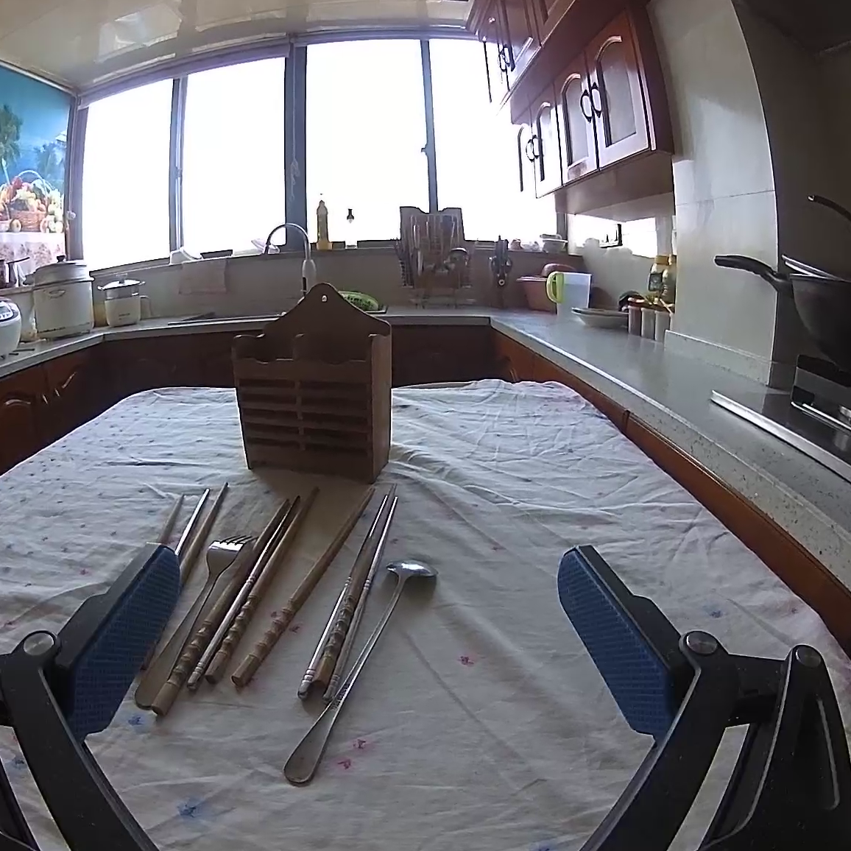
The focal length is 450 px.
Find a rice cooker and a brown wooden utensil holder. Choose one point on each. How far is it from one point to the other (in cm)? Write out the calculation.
Rice cooker: at (64, 310), depth ≈ 140.7 cm
Brown wooden utensil holder: at (313, 377), depth ≈ 39.7 cm
Gap across the image ≈ 115.4 cm
Depth gap = 140.7 - 39.7 = 101.0 cm
Distance = √(gap across the image² + depth gap²) = √(115.4² + 101.0²) = 153.4 cm
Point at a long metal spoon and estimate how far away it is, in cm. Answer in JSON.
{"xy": [302, 765], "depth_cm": 14.6}
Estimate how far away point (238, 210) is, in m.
2.001
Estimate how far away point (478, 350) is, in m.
1.377
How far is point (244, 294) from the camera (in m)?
1.904
